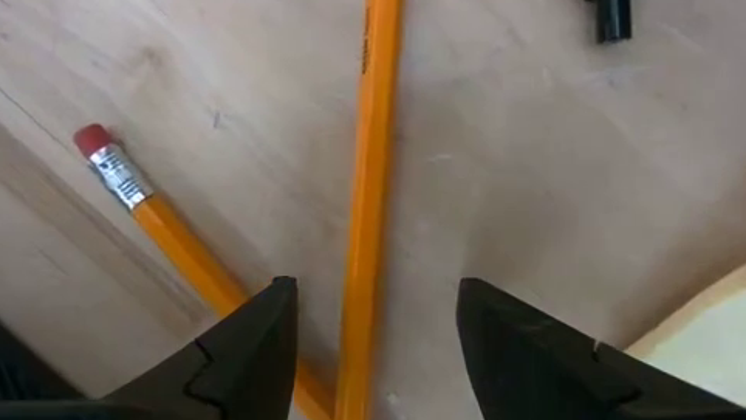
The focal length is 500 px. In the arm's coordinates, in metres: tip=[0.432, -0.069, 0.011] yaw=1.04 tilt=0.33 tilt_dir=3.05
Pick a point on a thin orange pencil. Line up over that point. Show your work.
Thin orange pencil: pixel (384, 13)
Spot straight below the gripper: (382, 298)
Gap right in the image ≈ 0.000 m
Gap up in the image ≈ 0.061 m
Image right, in the arm's axes = (cos(yaw), sin(yaw)) = (cos(1.04), sin(1.04)) = (0.506, 0.862)
Image up, in the arm's axes = (-sin(yaw), cos(yaw)) = (-0.862, 0.506)
Move = gap right · image right + gap up · image up = 0.000 · (0.506, 0.862) + 0.061 · (-0.862, 0.506) = (-0.053, 0.031) m
Goal = tip + move = (0.432, -0.069) + (-0.053, 0.031) = (0.379, -0.038) m
Length of the move = √((-0.053)² + 0.031²) = 0.061 m
Lined up before the move (within 0.02 m)? 0.061 ≥ 0.02, so no
